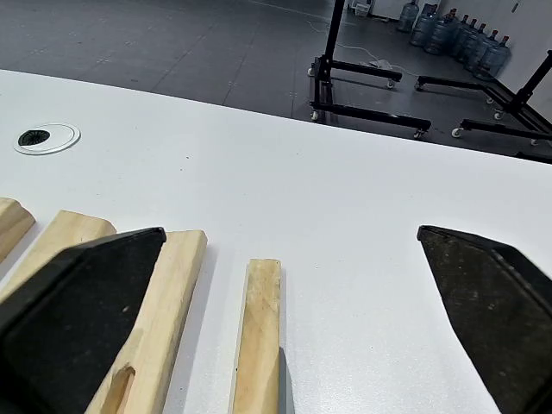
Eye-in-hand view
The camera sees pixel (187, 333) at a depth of 17cm.
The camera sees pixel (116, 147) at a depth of 28cm.
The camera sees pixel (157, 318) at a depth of 15cm.
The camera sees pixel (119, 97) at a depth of 35cm.
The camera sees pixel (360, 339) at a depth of 19cm.
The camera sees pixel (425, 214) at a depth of 28cm.
